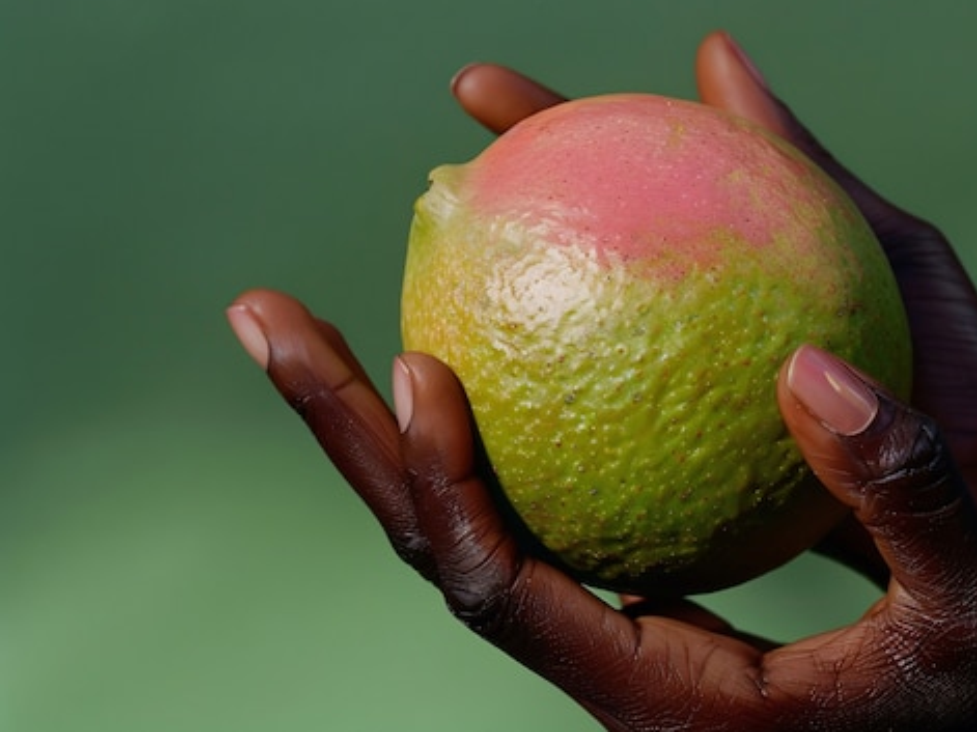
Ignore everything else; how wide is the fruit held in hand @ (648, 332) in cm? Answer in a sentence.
The physical width of the fruit held in hand @ (648, 332) comes out to 8.8 cm.
